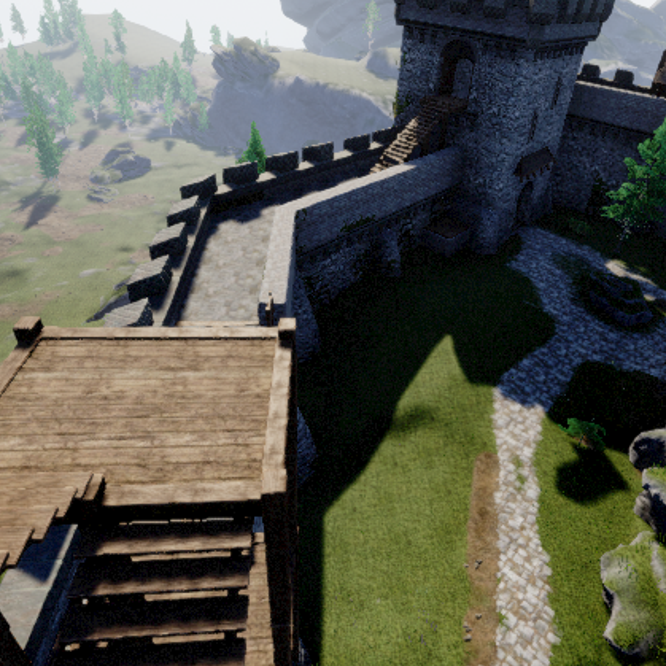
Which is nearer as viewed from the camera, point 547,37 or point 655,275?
point 547,37

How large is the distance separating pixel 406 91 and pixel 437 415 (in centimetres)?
2488

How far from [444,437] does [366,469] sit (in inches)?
152

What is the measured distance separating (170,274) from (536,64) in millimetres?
26470

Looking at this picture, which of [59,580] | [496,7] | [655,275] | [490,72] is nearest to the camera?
[59,580]

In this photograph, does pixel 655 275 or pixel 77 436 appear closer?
pixel 77 436

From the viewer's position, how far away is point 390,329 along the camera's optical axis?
2955 centimetres

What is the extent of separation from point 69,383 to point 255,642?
6.34m

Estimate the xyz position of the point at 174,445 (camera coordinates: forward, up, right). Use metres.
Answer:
(6.70, -1.38, -1.96)

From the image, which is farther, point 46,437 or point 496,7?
point 496,7

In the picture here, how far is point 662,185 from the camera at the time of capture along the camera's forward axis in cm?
3239

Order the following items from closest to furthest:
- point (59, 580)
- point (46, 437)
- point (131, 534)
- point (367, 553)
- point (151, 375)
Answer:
point (131, 534), point (46, 437), point (151, 375), point (59, 580), point (367, 553)

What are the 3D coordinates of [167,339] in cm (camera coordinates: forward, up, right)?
(832, -7, -257)

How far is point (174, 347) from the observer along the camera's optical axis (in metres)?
8.18

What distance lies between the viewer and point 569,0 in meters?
27.8

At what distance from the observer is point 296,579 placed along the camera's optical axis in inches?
504

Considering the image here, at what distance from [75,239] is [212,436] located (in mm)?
85378

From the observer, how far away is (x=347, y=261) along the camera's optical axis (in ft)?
102

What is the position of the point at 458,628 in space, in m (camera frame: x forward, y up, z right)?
(17.07, -9.59, 4.16)

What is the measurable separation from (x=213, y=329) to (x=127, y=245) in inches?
3098

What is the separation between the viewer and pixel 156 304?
18.5 m

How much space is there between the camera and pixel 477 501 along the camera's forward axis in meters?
20.6

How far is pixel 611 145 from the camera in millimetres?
40340
